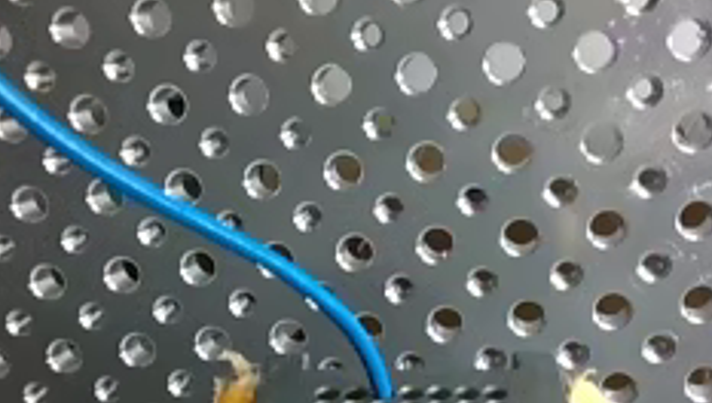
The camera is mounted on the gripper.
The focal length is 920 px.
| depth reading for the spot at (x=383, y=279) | 0.223 meters |
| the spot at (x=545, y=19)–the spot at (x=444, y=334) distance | 0.078 meters |
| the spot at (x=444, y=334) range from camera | 0.225 meters |
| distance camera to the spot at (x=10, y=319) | 0.242 meters |
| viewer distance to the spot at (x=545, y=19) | 0.210 meters |
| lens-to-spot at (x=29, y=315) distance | 0.241 meters |
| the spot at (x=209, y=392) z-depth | 0.236 meters |
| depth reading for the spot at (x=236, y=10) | 0.219 meters |
